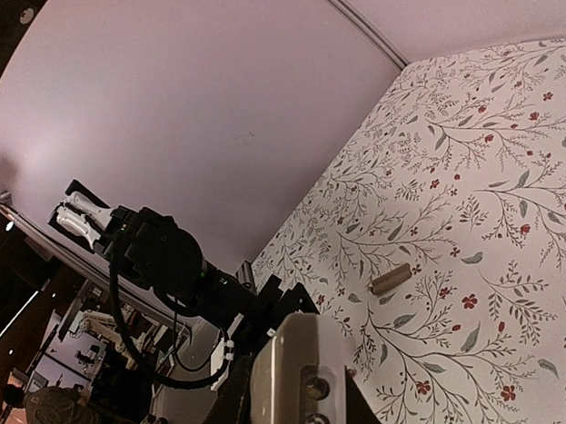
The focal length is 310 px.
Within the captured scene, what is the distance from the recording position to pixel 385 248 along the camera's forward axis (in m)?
0.424

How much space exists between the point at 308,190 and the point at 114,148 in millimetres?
536

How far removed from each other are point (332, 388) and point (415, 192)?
1.400ft

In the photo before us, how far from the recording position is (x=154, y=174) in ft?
2.495

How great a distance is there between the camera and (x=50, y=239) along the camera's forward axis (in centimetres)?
73.8

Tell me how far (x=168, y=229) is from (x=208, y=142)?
54.7 cm

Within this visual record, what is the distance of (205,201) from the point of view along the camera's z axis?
2.650ft

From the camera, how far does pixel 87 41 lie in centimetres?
61.5

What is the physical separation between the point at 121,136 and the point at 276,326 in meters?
0.666

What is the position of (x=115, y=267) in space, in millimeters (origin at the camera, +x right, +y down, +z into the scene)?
(-184, 61, 304)

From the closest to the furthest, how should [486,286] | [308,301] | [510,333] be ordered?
[510,333], [486,286], [308,301]

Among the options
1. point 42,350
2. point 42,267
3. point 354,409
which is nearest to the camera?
point 354,409

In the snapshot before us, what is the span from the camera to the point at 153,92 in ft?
2.292

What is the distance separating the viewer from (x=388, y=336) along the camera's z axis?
325 mm

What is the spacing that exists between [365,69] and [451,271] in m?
0.673

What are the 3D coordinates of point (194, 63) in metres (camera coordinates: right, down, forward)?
(-0.222, -0.374, 0.699)

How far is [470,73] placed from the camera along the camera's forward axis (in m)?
0.468

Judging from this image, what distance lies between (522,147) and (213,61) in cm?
69.2

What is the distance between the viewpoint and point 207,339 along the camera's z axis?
75.9cm

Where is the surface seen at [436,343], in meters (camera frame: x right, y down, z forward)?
(0.154, 0.133, 0.266)

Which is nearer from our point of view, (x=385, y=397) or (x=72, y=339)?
(x=385, y=397)

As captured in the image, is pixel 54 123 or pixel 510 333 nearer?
pixel 510 333
